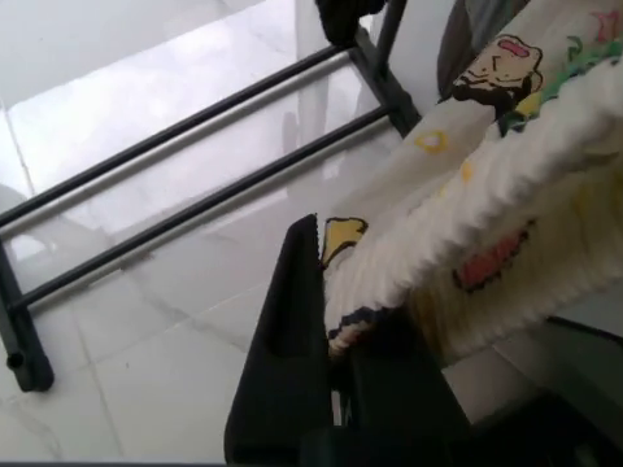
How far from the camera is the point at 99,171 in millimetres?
659

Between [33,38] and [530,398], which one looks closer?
[530,398]

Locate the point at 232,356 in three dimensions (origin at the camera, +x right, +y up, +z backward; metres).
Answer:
(-0.118, -0.184, -0.620)

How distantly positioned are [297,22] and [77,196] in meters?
0.48

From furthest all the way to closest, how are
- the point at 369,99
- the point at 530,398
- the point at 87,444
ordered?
1. the point at 369,99
2. the point at 87,444
3. the point at 530,398

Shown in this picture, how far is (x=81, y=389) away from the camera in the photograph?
1.963 feet

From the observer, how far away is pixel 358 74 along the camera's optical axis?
0.73 meters

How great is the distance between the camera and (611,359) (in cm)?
41.3

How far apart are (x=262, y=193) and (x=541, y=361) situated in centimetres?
44.1

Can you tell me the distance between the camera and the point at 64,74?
2.331 feet

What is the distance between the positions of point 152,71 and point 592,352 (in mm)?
738

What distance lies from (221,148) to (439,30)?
0.43 meters

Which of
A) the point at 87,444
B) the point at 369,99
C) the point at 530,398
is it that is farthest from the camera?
the point at 369,99

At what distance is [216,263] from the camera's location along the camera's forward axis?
65.0 centimetres

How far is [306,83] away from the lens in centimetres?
72.0

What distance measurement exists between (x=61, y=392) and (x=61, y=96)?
49.1 centimetres

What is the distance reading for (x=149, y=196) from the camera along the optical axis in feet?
2.20

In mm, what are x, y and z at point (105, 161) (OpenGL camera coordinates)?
(-333, 116, -658)

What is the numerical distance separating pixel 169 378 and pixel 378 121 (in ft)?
1.72

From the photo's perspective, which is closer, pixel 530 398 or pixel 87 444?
pixel 530 398

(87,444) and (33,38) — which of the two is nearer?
(87,444)

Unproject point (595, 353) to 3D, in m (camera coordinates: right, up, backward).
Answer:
(0.268, -0.114, -0.415)

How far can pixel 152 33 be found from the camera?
734mm
